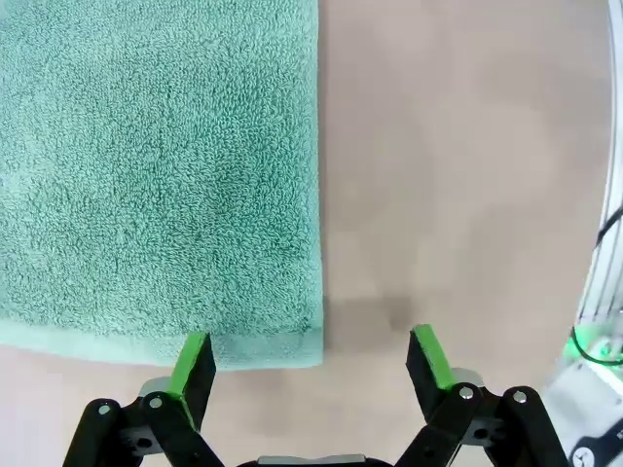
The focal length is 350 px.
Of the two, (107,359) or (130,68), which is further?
(107,359)

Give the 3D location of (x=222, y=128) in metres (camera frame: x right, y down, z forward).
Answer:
(-0.032, -0.041, 0.123)

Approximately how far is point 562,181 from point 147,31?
186 mm

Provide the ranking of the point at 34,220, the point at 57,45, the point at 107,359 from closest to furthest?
1. the point at 57,45
2. the point at 34,220
3. the point at 107,359

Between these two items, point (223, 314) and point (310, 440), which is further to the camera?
point (310, 440)

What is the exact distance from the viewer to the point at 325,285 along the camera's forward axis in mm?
144

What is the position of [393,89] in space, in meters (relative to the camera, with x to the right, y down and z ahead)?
(0.031, -0.055, 0.119)

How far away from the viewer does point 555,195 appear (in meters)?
0.133

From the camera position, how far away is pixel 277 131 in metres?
0.124

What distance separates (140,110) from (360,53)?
85 millimetres

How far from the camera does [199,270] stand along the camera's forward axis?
14.1cm

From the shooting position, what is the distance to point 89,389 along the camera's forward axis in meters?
0.165

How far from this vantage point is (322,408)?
0.550ft

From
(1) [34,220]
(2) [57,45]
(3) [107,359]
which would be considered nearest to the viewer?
(2) [57,45]

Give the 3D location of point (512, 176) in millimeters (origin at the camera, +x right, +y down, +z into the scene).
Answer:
(85, -27, 130)

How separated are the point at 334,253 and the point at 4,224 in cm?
16.6

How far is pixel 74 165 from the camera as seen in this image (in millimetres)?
125

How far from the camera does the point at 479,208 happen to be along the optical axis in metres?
0.135

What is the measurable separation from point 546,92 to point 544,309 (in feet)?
0.351

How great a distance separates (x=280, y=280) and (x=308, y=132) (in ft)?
0.196

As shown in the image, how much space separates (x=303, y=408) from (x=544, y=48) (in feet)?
0.676

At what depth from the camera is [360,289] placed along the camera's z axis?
14.5 cm

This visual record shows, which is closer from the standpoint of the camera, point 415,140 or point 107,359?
point 415,140
